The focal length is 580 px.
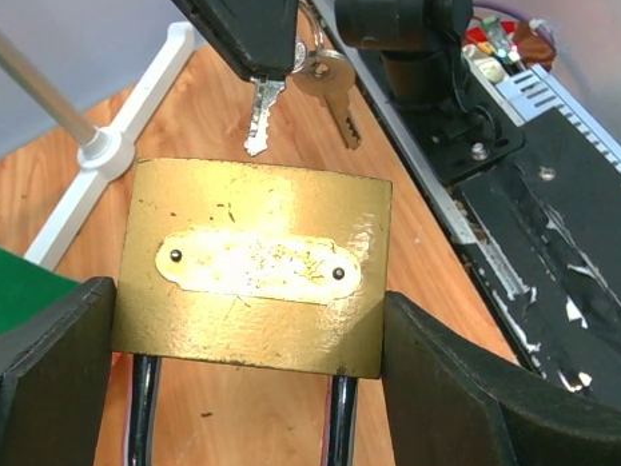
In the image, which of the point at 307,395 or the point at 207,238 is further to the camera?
the point at 307,395

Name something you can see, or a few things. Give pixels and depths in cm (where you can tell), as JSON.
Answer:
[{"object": "padlock", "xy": [253, 266], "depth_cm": 13.8}, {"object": "key", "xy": [261, 115]}]

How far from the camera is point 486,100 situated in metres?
0.482

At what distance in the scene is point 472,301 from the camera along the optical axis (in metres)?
0.408

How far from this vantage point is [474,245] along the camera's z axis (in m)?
0.430

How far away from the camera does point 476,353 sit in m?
0.105

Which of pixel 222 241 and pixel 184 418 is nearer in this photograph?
pixel 222 241

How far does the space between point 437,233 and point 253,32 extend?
1.029 feet

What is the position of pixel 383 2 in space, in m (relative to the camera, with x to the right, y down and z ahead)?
(0.048, -0.155, 0.393)

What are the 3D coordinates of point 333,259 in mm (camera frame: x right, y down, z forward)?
(5, 6, 141)

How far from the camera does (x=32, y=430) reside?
87mm

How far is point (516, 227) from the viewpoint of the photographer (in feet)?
1.396

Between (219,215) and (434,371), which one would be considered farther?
(219,215)

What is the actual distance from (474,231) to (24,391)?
0.393m

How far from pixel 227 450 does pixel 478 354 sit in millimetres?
342

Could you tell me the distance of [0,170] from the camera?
2.227ft

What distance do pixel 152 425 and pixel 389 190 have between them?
3.22 inches

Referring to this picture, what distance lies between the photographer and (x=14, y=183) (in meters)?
0.655
